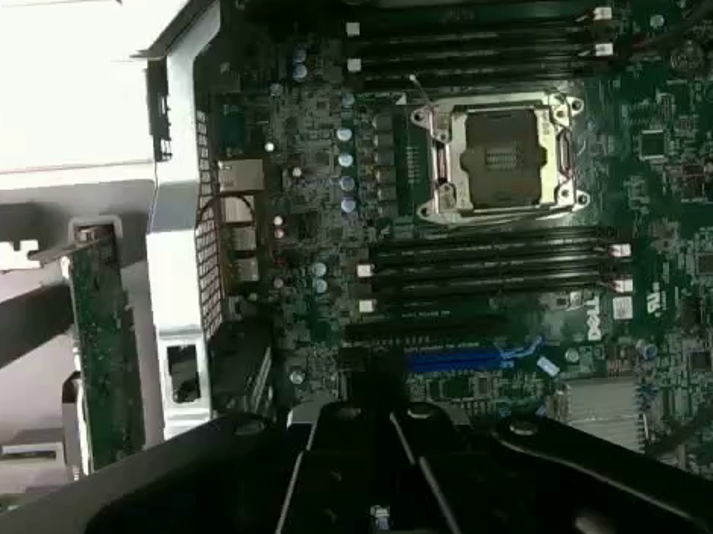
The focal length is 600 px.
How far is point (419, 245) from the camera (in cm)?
35.5
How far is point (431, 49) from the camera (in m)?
0.35
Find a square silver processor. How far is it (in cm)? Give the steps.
Location: (501, 150)
Opposite edges: (431, 162), (572, 153)
Span in the image = sqrt((572 - 431)^2 + (162 - 153)^2) = 141 px
True span ≈ 8.4 cm
Distance from the camera = focal length * true span / span in the image = 600 * 8.4 / 141 = 35.7 cm
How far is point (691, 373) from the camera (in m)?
0.36
